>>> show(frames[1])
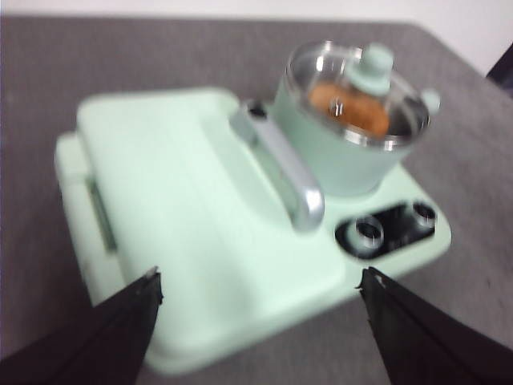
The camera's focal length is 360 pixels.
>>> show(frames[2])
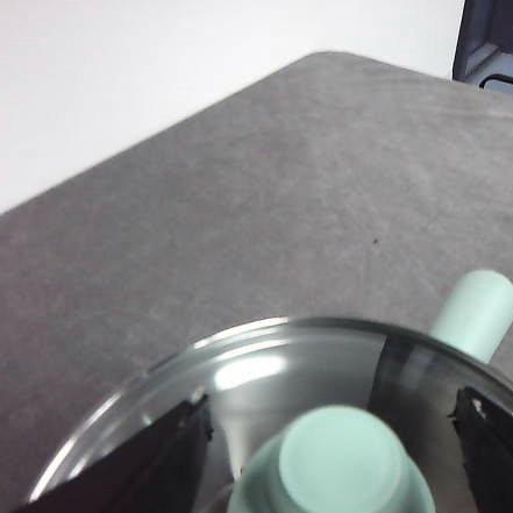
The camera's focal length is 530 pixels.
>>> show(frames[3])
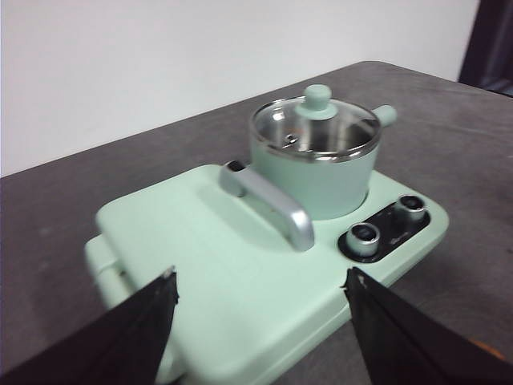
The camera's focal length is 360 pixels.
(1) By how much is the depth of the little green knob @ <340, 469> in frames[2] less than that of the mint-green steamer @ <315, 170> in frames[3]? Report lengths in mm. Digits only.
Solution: 280
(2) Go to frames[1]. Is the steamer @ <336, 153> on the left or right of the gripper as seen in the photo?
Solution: right
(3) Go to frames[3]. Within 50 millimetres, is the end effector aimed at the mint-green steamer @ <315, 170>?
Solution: no
